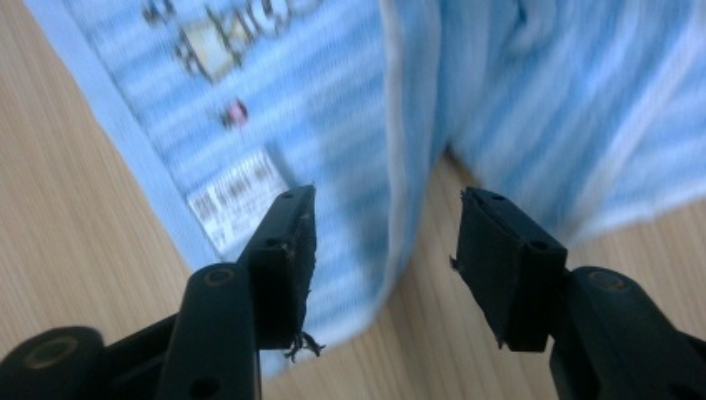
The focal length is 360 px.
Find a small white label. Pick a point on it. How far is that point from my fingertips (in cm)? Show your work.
Where the fingertips would meet: pixel (380, 227), depth ≈ 11.2 cm
Small white label: pixel (237, 200), depth ≈ 14.7 cm
Ahead = object depth - fingertip depth = 14.7 - 11.2 = 3.5 cm
Right of the fingertips ≈ -5.5 cm
Down from the fingertips ≈ -0.8 cm
Distance = √(ahead² + right² + down²) = √(3.5² + (-5.5)² + (-0.8)²) = 6.6 cm
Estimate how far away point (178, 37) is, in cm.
14.1
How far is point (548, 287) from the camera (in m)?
0.074
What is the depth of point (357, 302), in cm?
15.2
